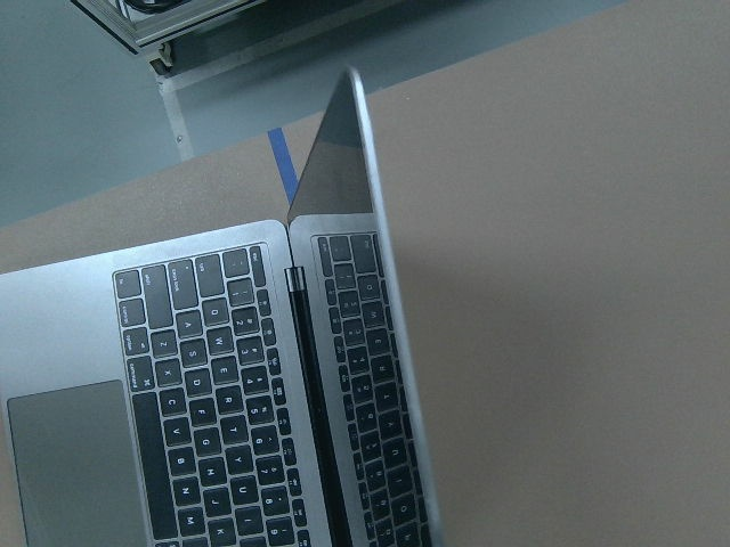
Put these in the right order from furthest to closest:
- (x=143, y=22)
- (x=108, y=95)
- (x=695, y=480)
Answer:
(x=108, y=95) > (x=143, y=22) > (x=695, y=480)

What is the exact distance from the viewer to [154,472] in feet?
1.12

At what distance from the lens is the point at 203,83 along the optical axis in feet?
4.15

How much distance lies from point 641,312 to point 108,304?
1.119 feet

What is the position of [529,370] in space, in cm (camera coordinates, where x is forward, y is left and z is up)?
(33.1, -10.3, -6.0)

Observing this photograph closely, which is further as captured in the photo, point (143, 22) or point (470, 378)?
point (143, 22)

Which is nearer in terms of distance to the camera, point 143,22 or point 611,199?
point 611,199

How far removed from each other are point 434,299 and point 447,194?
6.8 cm

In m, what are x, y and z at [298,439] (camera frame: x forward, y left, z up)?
(0.335, 0.042, -0.104)

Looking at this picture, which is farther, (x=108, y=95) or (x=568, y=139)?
(x=108, y=95)

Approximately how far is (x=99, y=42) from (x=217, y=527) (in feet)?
4.37

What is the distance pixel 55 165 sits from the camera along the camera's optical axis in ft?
4.25

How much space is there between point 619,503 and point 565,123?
0.779 feet

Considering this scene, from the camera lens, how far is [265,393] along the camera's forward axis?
0.34m

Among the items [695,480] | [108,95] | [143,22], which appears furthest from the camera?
[108,95]

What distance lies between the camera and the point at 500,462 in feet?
1.08

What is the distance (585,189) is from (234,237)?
8.92 inches

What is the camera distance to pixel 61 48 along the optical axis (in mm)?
1305

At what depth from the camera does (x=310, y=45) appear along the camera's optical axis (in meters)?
1.24

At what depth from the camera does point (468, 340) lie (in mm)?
337

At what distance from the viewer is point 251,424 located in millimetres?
337

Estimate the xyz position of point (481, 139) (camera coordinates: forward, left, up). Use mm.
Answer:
(341, -75, 88)

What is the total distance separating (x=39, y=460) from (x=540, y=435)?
12.89 inches
